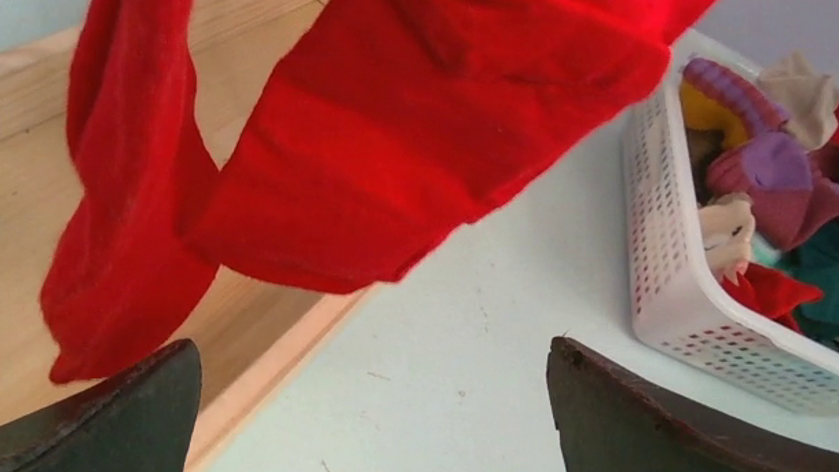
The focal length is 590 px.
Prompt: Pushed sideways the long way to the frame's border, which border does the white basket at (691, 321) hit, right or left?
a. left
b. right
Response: a.

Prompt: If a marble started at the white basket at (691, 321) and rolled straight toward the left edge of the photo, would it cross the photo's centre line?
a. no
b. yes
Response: b.

